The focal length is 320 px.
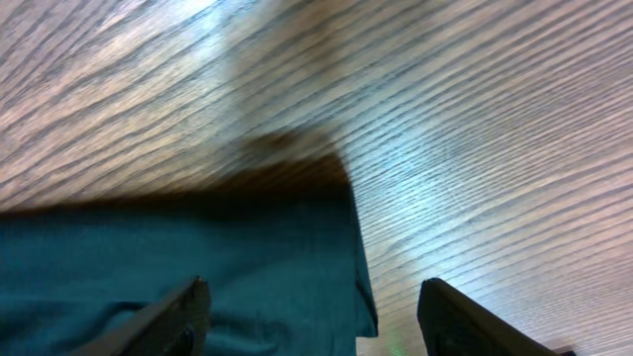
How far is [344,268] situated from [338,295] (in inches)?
0.90

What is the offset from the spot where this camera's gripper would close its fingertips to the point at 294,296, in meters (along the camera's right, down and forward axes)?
(-0.012, 0.037, 0.099)

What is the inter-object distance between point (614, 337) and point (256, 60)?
339mm

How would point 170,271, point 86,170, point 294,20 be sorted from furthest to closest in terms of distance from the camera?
point 170,271 > point 86,170 > point 294,20

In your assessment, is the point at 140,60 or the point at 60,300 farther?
the point at 60,300

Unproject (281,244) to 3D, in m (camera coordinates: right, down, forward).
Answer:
(-0.018, 0.037, 0.175)

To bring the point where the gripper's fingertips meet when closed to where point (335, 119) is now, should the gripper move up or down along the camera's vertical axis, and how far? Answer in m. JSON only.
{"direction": "up", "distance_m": 0.060}

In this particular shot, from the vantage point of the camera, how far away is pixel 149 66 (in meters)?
0.127

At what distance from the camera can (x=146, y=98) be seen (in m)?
0.134

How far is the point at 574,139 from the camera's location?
15.0 centimetres

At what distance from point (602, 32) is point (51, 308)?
0.325 metres

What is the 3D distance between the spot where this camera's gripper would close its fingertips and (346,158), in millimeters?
75

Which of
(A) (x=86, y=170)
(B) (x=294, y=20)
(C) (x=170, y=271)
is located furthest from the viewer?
(C) (x=170, y=271)

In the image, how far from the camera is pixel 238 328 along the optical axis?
21.9cm

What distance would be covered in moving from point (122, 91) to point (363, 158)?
10.9 cm

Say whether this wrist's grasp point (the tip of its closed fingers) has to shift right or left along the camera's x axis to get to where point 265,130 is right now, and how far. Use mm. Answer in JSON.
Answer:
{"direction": "left", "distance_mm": 21}

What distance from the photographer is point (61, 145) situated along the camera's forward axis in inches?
5.73

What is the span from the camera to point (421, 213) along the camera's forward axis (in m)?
0.174

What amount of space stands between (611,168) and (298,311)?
188 mm

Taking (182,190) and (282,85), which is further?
(182,190)

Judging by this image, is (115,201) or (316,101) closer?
(316,101)

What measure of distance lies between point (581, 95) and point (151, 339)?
0.588ft

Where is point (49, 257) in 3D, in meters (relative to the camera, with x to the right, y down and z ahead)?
(-0.150, 0.046, 0.180)

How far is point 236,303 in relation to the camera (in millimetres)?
201

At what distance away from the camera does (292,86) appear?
5.23 inches

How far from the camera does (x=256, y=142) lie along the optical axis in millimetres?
148

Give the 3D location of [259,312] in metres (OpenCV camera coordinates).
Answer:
(-0.035, 0.088, 0.207)
